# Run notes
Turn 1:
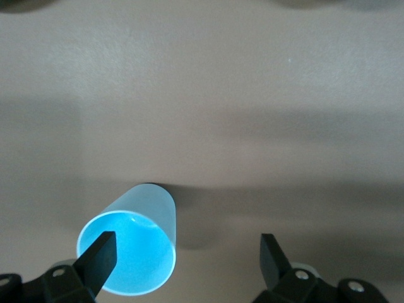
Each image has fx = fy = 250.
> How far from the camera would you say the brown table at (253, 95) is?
23.8 cm
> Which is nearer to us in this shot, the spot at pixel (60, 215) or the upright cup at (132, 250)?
the upright cup at (132, 250)
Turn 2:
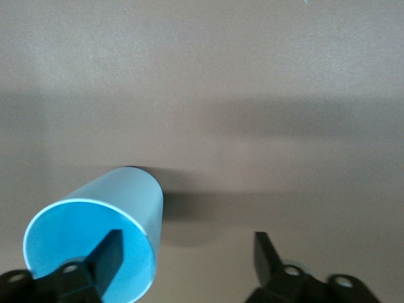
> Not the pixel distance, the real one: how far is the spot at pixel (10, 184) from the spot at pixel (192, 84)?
18.8 cm
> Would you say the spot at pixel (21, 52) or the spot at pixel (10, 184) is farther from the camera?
the spot at pixel (10, 184)
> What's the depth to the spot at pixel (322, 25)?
17.8 cm
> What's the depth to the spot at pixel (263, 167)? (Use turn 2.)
21.0 cm
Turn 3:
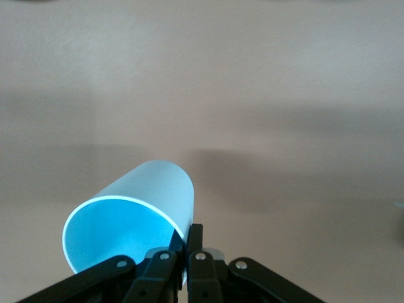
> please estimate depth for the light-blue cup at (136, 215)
21.0 cm
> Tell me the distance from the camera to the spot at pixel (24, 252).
35.7 cm
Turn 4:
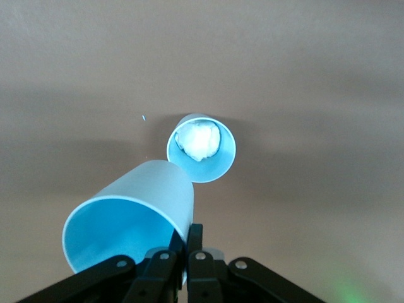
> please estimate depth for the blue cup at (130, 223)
19.9 cm
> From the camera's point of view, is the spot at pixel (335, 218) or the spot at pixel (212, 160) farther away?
the spot at pixel (335, 218)
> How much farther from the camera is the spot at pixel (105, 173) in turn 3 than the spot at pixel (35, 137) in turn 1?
6.5 cm
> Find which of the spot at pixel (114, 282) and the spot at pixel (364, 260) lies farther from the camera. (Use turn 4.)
the spot at pixel (364, 260)
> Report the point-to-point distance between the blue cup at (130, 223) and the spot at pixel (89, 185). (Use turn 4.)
19.2 cm
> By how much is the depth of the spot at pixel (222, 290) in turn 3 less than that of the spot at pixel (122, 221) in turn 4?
8.6 cm
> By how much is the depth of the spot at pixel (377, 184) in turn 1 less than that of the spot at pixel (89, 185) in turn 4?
9.9 cm
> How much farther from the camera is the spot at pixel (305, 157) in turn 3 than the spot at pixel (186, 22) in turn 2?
12.6 cm
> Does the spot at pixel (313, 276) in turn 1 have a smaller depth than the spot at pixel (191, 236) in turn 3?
yep
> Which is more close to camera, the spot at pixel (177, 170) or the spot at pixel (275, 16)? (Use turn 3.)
the spot at pixel (177, 170)
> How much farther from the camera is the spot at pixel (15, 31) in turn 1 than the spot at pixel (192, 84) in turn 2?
3.6 cm
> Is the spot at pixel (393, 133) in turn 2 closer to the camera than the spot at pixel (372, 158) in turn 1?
yep
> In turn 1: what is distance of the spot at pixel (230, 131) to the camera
24.7 cm
